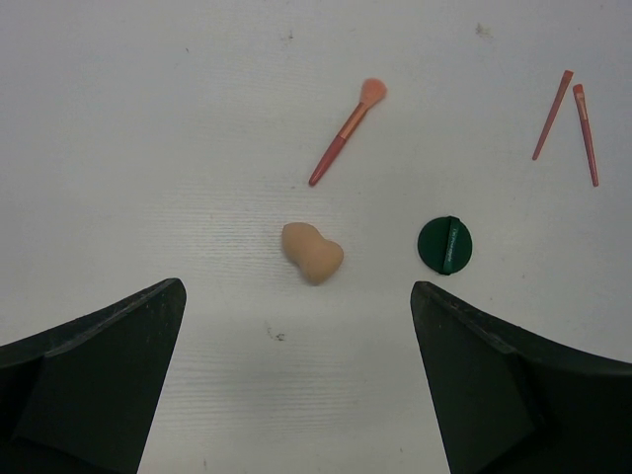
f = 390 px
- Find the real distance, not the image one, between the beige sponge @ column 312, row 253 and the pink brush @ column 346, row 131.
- 5 in
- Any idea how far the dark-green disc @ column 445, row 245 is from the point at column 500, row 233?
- 2 in
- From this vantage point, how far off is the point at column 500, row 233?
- 14 in
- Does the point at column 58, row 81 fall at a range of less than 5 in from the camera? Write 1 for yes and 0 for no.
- 0
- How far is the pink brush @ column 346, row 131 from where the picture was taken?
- 14 in
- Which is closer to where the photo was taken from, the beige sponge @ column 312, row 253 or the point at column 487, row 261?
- the beige sponge @ column 312, row 253
